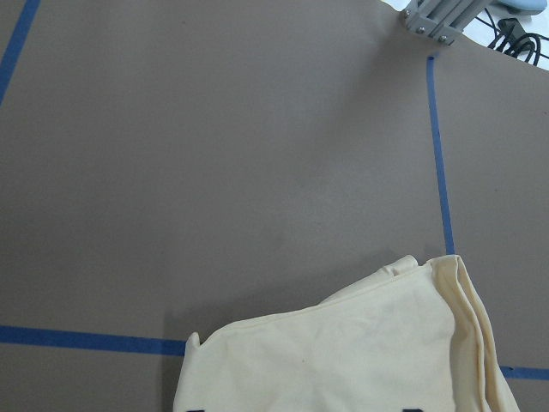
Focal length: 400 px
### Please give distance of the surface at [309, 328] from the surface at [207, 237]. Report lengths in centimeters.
10.4

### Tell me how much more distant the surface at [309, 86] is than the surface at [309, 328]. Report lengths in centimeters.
9.3

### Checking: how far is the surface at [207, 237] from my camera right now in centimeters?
30.5

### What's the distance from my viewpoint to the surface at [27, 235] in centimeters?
26.4

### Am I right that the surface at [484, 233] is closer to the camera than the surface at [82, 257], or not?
Nope

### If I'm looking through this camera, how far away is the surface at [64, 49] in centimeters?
32.0

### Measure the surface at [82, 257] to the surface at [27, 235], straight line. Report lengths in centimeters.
3.8

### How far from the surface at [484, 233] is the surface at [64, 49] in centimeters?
41.9

